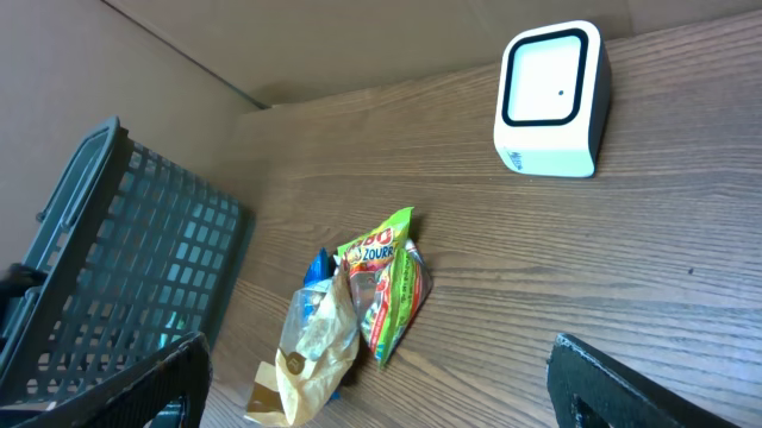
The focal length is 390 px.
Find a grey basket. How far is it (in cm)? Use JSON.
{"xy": [138, 247], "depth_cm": 57.6}
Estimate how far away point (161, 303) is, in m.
0.605
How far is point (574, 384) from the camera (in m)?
0.082
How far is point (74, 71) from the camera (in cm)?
79.1
